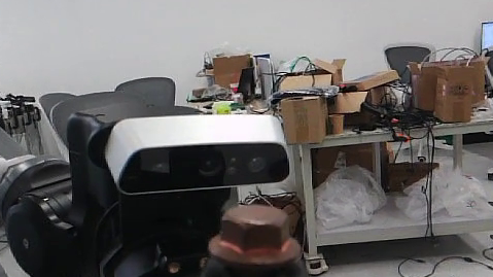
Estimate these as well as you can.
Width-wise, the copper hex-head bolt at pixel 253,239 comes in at 16 millimeters.
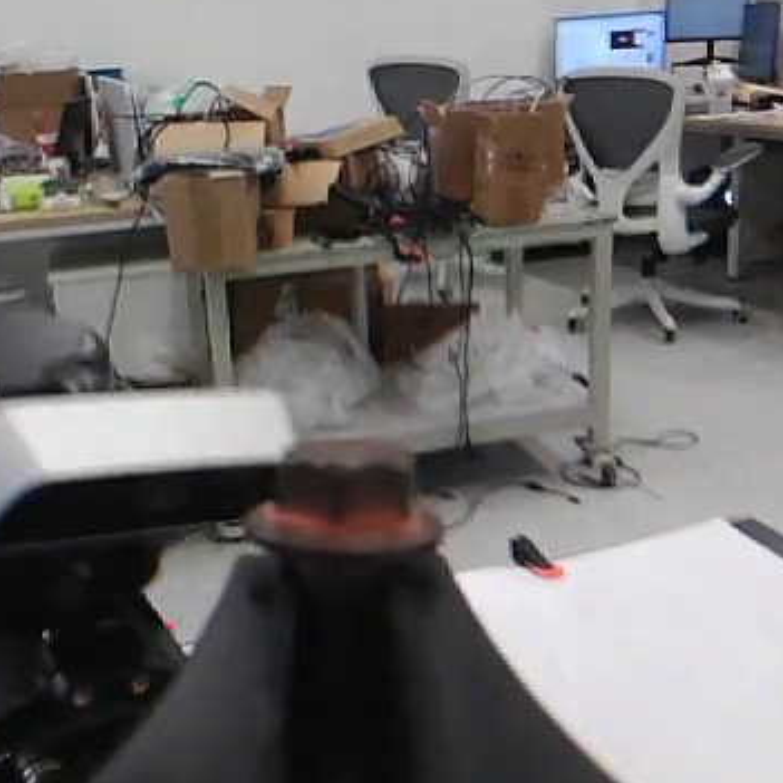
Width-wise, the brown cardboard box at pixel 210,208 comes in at 182 millimeters.
